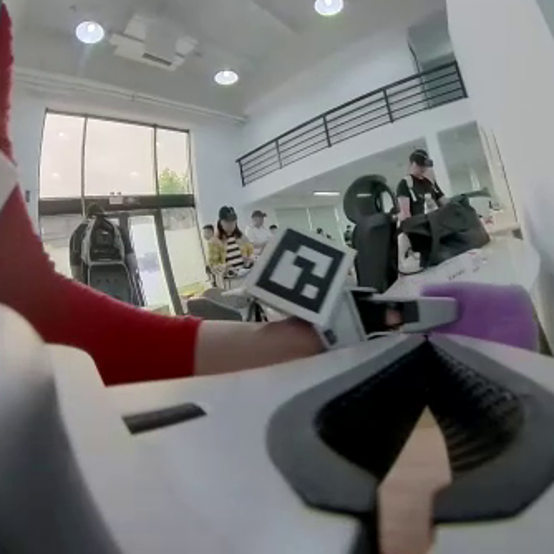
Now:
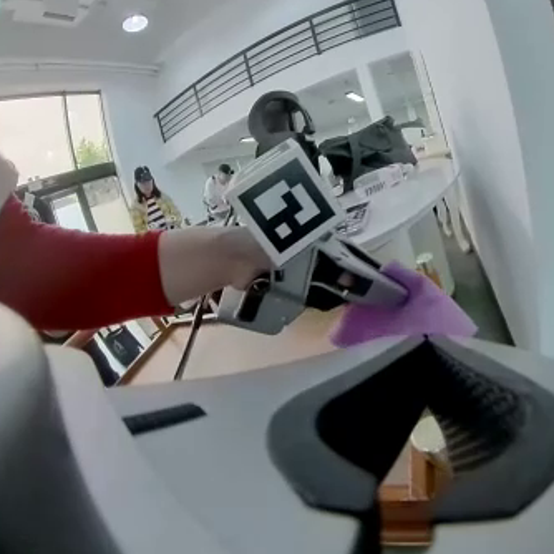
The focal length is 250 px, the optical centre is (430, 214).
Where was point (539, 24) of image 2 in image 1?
out of view
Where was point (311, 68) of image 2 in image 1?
[384, 135]
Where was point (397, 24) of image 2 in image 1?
[463, 95]
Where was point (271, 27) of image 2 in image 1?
[349, 94]
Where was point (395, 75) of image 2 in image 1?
[461, 142]
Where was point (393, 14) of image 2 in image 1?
[460, 86]
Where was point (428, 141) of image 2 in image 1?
[497, 215]
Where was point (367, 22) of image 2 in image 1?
[436, 93]
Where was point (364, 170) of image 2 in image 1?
[442, 249]
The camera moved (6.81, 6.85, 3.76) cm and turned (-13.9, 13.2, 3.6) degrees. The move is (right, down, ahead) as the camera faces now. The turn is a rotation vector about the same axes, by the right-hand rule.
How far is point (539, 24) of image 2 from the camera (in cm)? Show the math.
In image 1: out of view, so can't triangulate
Estimated depth ≈ 29.4 cm
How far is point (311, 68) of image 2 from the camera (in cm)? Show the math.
In image 1: (384, 135)
Lens distortion: too large to triangulate
Estimated depth ≈ 337.3 cm
